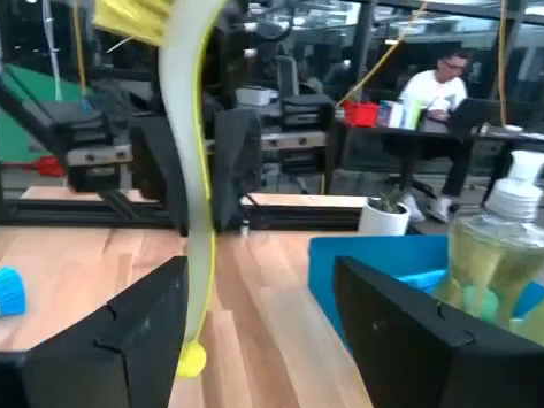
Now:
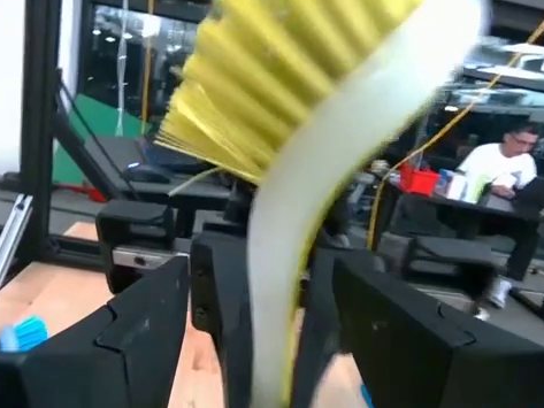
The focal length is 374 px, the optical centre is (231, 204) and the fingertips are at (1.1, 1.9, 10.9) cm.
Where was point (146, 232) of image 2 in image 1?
[91, 137]
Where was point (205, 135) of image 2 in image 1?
[125, 17]
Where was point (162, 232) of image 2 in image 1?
[103, 134]
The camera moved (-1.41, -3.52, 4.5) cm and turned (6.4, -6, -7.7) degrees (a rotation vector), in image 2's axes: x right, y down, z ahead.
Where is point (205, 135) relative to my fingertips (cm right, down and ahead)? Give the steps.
Match in image 1: (125, 17)
Lens distortion: small
With the camera's turn undone = (125, 17) rotated by (-6.4, 6, 7.7) degrees = (192, 61)
Shift in y = 61 - 135 = -74 px
Pixels from centre = 61 - 204 = -143 px
Depth = (focal length * move down - pixels from centre * move ahead) / shift = (374 * (-3.52) - (-143) * 4.5) / (-74) = (-1316.48 - (-643.5)) / (-74) = -672.98 / (-74) = 9.1 cm
Right of the camera = (x - centre x) * depth / focal length = (205 - 231) * 9.1 / 374 = -0.6 cm
Down from the camera = (y - centre y) * depth / focal length = (135 - 204) * 9.1 / 374 = -1.7 cm
Offset = (right, down, depth) - fingertips = (-0.6, -1.7, 9.1) - (1.1, 1.9, 10.9) = (-1.7, -3.6, -1.8) cm
If I closed now, would that point be between the fingertips? no
